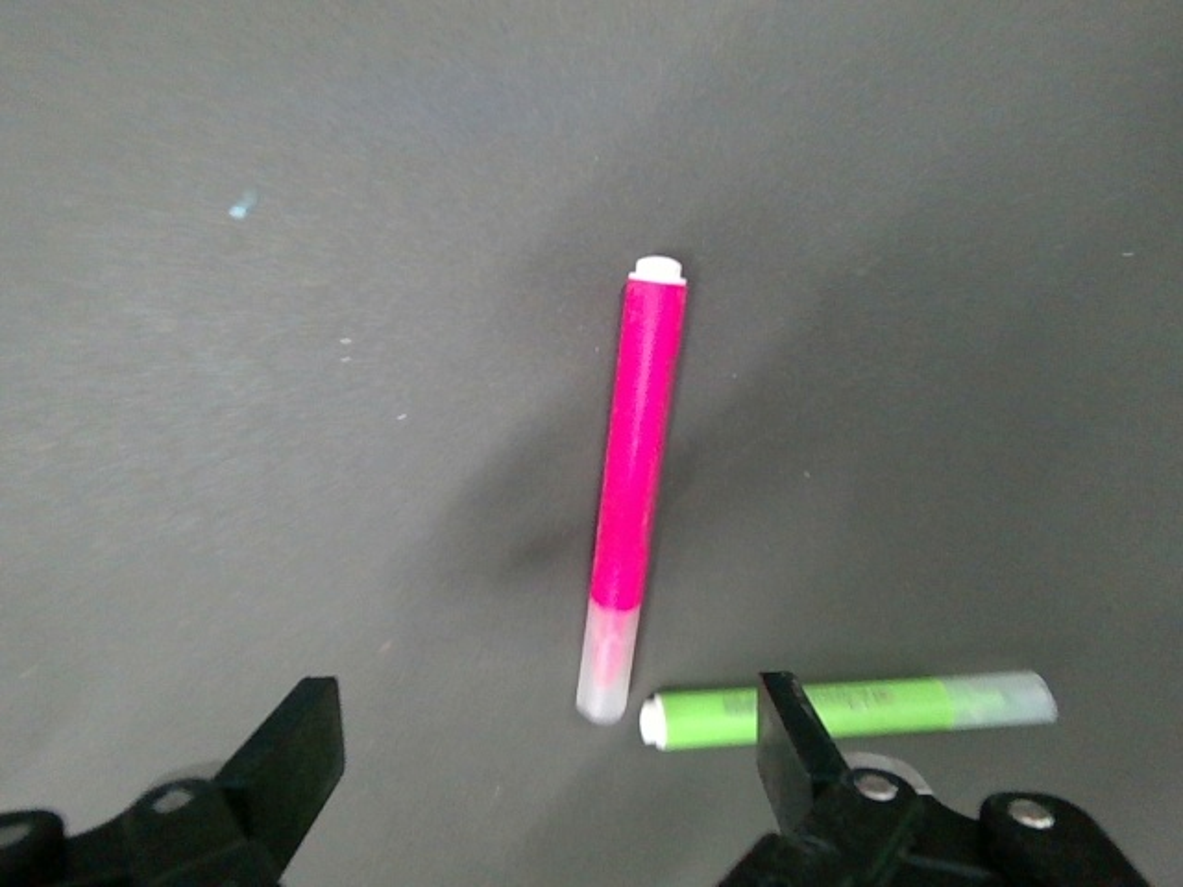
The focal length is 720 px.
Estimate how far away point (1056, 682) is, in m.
0.241
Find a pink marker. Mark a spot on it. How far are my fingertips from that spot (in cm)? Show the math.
Where the fingertips would meet: pixel (552, 722), depth ≈ 16.4 cm
Pink marker: pixel (655, 291), depth ≈ 18.6 cm
Ahead = object depth - fingertip depth = 18.6 - 16.4 = 2.2 cm
Right of the fingertips ≈ 2.5 cm
Down from the fingertips ≈ -10.4 cm
Total distance = √(ahead² + right² + down²) = √(2.2² + 2.5² + (-10.4)²) = 10.9 cm
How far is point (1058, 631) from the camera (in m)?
0.237
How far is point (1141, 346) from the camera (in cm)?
21.7
